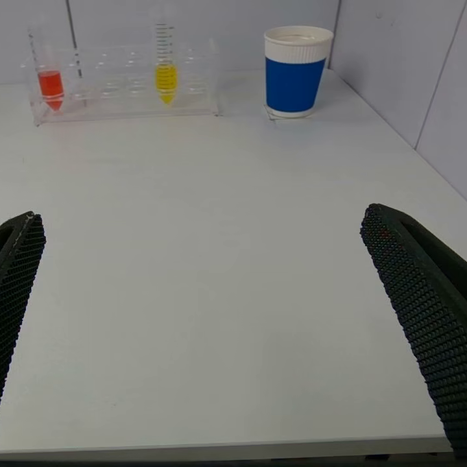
Prompt: I'm about to grab the blue-and-white cup. How wide is it, in mm?
Response: 63 millimeters

Prompt: Looking at this picture, how long is the blue-and-white cup, in mm?
Response: 109 millimeters

